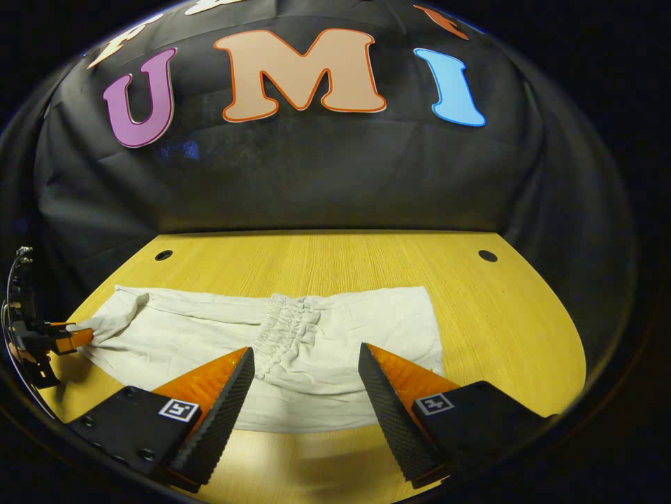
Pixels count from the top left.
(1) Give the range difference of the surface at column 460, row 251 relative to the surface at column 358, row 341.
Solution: 24.6 cm
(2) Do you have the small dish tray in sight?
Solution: No
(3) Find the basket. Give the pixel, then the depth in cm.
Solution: Not in the image
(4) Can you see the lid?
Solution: No
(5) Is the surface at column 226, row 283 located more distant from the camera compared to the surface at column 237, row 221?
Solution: No
